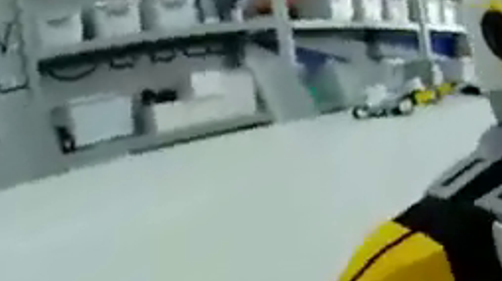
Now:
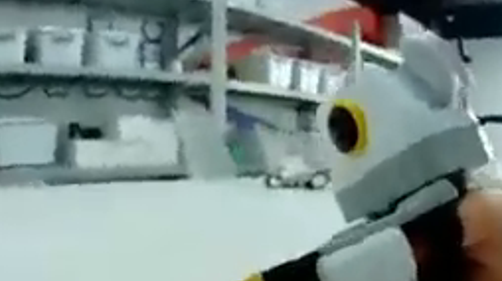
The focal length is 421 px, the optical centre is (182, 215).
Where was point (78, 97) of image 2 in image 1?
[145, 64]
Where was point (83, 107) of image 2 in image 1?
[153, 73]
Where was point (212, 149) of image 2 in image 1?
[289, 91]
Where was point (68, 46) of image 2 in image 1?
[124, 16]
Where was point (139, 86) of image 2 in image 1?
[203, 42]
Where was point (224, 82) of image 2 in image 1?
[288, 22]
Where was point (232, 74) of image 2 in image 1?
[293, 14]
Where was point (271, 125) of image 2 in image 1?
[342, 59]
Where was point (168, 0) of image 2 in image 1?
out of view
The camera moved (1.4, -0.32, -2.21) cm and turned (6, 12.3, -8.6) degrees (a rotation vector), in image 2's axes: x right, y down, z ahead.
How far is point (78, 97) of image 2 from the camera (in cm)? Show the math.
Same point in image 1: (145, 64)
Lens distortion: too large to triangulate
Depth: about 303.0 cm
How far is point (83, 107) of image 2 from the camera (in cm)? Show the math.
Same point in image 1: (153, 73)
Lens distortion: too large to triangulate
Depth: about 307.0 cm
